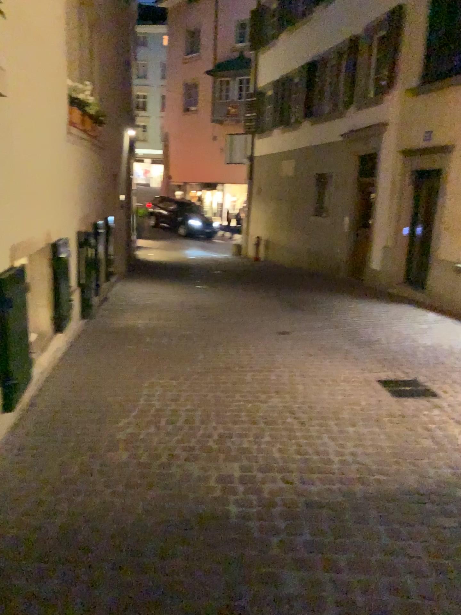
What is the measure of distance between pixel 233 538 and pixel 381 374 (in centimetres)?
289

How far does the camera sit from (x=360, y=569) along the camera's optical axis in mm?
2053

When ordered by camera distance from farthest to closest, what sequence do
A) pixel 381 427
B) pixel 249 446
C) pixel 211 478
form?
pixel 381 427 > pixel 249 446 > pixel 211 478

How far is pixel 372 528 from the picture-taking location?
7.65 ft

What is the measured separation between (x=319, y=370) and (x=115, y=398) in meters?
1.95

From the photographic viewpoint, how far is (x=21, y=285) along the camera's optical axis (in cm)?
314

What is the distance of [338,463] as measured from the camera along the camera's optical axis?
117 inches

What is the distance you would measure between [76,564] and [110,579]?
0.16 metres

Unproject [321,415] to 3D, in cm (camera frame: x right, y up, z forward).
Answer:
(67, -83, 368)

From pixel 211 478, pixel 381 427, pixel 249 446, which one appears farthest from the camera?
pixel 381 427

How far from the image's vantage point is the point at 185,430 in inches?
130

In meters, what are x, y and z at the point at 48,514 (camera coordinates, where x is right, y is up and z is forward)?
(-0.82, -0.96, 2.30)

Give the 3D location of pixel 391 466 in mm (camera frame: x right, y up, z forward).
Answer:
(944, -964, 2965)

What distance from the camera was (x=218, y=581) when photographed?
6.38 ft

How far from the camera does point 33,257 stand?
3.86 meters

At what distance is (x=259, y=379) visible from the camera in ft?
14.4

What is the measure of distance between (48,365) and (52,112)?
7.07 ft

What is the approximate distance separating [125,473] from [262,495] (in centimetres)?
73

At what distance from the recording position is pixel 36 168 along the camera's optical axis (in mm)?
3771

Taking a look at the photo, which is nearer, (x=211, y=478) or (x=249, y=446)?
(x=211, y=478)

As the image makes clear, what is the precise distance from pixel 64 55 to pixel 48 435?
358cm

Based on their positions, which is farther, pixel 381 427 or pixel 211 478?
pixel 381 427
